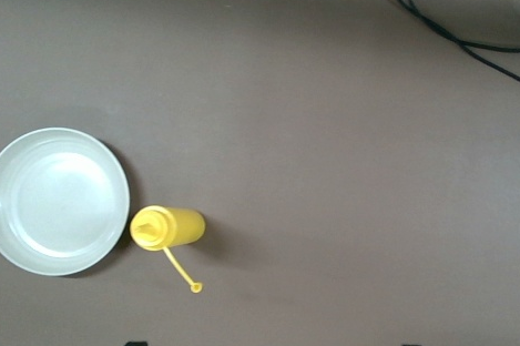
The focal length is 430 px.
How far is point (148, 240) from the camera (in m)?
0.441
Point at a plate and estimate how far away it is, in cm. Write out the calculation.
Position in the image: (55, 187)
Edges: (2, 254), (108, 148)
Apparent size = √((108 − 2)² + (254 − 148)²) = 150 px
Actual size ≈ 20.3 cm
Distance = focal length × actual size ÷ apparent size = 430 × 20.3 ÷ 150 = 58.2 cm
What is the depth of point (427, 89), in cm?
59.6
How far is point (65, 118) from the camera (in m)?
0.600
